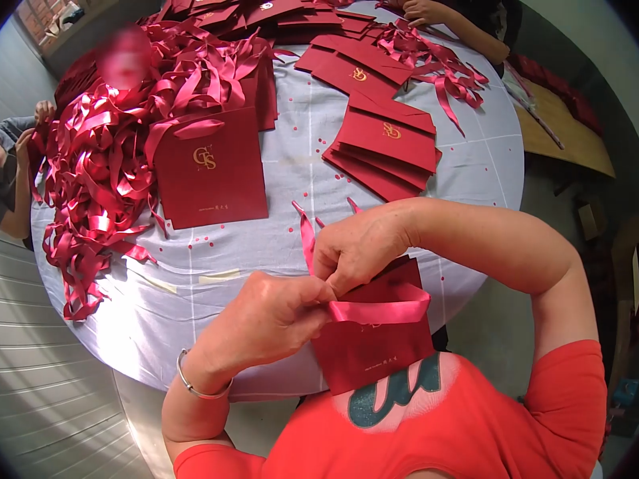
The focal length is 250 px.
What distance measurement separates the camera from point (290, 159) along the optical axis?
1.053ft

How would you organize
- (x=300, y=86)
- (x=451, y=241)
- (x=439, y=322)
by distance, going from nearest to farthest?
(x=451, y=241) < (x=439, y=322) < (x=300, y=86)

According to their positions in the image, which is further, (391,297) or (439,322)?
(439,322)

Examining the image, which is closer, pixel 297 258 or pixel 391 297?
pixel 391 297

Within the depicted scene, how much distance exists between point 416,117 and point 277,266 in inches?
11.94

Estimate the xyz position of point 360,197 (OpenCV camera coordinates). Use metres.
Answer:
(0.054, -0.055, 0.313)

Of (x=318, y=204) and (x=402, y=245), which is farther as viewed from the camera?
(x=318, y=204)

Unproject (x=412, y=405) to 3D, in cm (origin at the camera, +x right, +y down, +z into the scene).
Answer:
(9.2, 16.1, 18.6)

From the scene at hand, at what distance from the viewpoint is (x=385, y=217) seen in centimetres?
19.2

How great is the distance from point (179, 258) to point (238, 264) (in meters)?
0.085

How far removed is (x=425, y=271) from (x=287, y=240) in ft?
0.601

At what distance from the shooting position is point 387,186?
12.34 inches

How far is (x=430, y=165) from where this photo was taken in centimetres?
30.0

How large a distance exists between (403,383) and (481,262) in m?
0.161

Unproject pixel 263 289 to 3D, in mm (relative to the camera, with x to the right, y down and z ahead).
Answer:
(-40, 36, 172)

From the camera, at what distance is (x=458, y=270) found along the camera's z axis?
0.302 meters

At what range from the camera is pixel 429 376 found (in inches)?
8.50

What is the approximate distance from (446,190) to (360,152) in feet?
0.454

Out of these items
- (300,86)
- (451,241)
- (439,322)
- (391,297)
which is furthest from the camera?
(300,86)

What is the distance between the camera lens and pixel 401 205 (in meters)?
0.193

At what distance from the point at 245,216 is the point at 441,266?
267 millimetres

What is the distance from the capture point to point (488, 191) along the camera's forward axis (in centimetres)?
32.8

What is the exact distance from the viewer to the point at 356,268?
0.193 meters
